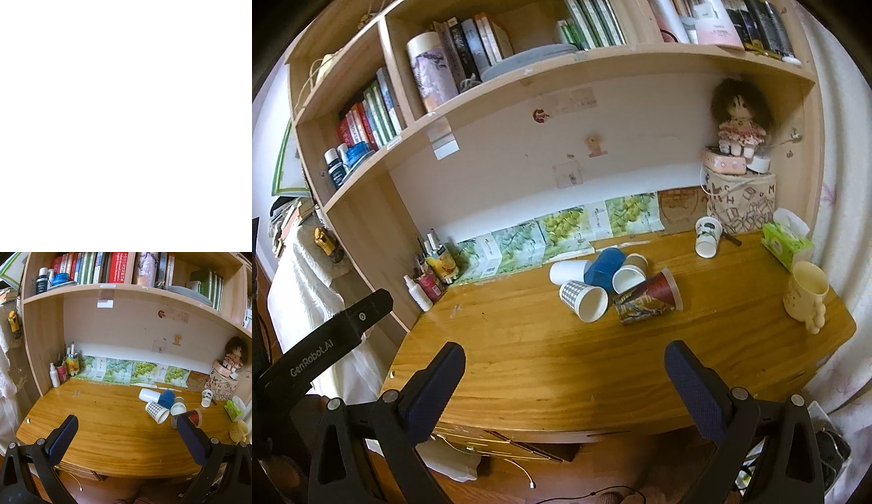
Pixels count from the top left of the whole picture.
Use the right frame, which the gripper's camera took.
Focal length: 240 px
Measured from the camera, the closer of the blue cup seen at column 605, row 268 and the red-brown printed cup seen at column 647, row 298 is the red-brown printed cup.
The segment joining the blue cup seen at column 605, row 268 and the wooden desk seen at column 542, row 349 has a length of 20.3 centimeters.
